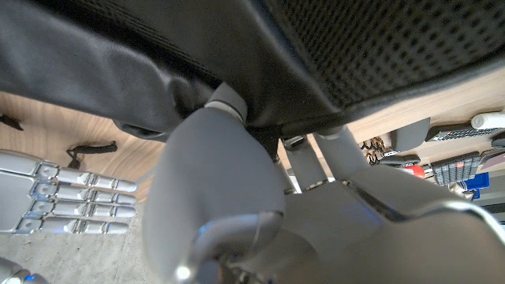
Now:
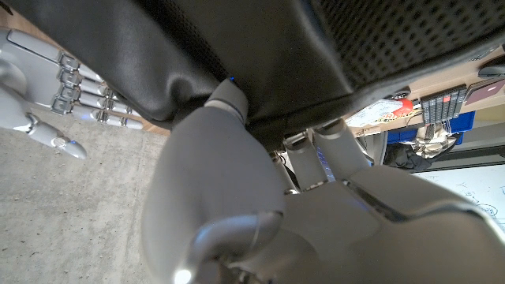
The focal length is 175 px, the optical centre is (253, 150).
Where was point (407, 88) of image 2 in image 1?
[416, 157]
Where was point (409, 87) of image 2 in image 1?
[417, 156]
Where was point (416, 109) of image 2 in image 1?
[427, 172]
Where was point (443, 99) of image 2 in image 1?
[457, 165]
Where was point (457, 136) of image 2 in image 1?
[474, 192]
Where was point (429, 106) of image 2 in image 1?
[442, 171]
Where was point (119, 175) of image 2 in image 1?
[98, 260]
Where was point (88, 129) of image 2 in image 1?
hidden
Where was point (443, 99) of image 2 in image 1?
[456, 165]
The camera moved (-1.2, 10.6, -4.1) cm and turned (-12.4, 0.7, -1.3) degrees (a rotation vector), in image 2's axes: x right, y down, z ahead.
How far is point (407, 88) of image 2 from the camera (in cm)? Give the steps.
In image 1: (416, 157)
Lens distortion: small, but non-square pixels can throw off triangulation
Depth by eye ≈ 60.1 cm
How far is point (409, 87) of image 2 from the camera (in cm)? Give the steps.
In image 1: (417, 156)
Lens distortion: small, but non-square pixels can throw off triangulation
Depth by eye ≈ 60.3 cm
